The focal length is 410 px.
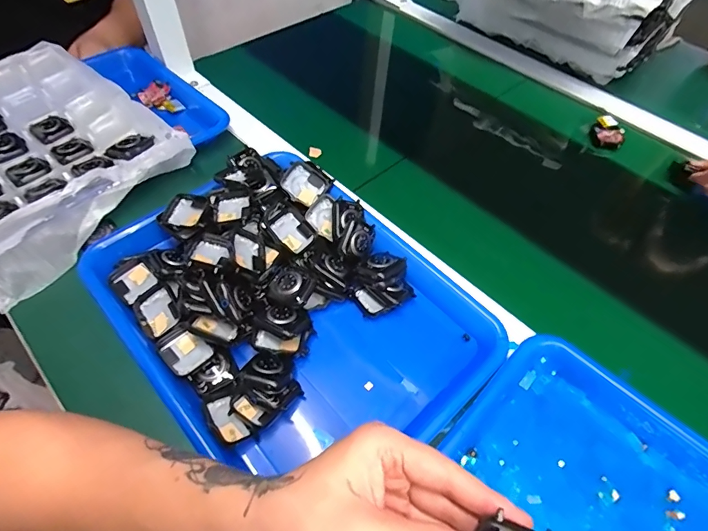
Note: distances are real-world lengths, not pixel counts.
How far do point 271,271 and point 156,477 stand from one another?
18.2 centimetres

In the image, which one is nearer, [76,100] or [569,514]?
[569,514]

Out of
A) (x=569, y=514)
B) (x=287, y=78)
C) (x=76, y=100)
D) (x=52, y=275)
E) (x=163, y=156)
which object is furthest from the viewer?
(x=287, y=78)

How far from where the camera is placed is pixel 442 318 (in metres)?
0.384

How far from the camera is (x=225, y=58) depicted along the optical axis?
68.1 cm

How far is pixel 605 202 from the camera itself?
888mm

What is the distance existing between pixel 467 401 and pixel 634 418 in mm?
143

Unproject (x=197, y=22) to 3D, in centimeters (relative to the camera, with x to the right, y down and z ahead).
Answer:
(-45.2, -70.3, 118.8)

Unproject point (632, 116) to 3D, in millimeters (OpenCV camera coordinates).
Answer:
(402, -215, 594)

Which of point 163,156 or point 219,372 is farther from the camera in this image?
point 163,156

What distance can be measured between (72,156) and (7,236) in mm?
118

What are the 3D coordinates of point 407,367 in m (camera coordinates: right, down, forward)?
(0.046, 0.088, 0.357)

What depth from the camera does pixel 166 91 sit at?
549 millimetres

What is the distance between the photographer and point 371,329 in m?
0.374

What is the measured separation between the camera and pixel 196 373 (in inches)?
13.10

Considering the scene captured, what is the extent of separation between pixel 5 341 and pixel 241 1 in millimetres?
1155

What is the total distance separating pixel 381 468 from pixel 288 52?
748 mm

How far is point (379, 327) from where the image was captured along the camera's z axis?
376mm

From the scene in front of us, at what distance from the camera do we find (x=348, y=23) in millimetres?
776

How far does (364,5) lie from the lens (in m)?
0.766

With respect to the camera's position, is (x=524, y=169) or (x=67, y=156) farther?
(x=524, y=169)

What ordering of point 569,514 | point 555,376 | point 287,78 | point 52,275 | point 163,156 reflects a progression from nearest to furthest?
point 569,514 → point 555,376 → point 52,275 → point 163,156 → point 287,78

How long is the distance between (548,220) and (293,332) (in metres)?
0.805
